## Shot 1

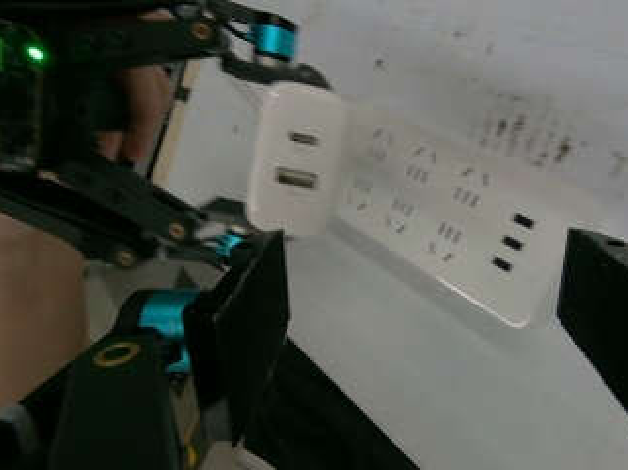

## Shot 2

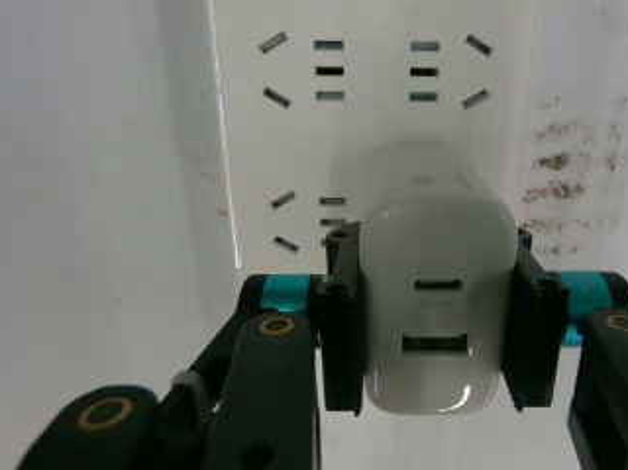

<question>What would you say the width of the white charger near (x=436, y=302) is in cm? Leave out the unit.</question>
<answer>2.9</answer>
